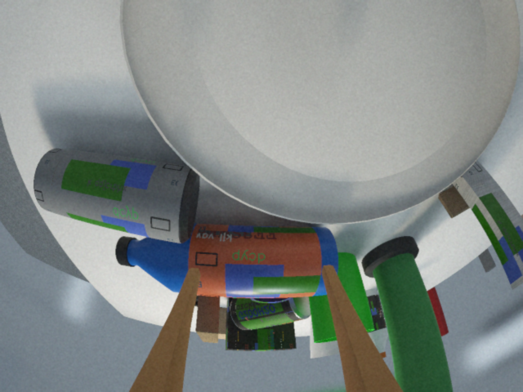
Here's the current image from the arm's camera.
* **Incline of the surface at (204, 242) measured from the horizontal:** 88°
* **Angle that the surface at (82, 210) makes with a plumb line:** 78°
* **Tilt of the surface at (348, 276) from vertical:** 1°
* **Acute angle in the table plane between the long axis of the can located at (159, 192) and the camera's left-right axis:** 14°
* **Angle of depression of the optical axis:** 45°
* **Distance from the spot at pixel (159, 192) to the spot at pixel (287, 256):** 4.1 inches
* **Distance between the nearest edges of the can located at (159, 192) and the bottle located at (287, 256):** 0.3 inches
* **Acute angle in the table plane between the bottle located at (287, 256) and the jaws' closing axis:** 5°
